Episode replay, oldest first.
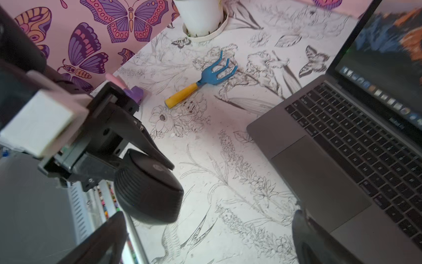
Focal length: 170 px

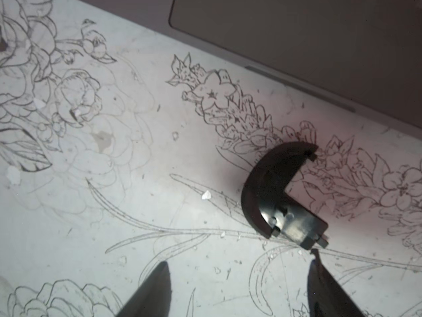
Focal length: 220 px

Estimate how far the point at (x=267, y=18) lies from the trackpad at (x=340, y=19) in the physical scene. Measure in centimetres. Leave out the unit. 3.2
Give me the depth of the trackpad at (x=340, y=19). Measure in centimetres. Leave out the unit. 8.8
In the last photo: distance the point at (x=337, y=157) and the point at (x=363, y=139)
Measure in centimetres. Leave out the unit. 1.5
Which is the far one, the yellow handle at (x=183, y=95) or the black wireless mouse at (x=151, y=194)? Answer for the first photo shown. yellow handle
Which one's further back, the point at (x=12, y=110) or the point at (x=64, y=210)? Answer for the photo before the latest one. point at (x=64, y=210)
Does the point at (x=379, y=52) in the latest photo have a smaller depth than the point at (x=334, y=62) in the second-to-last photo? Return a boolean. true
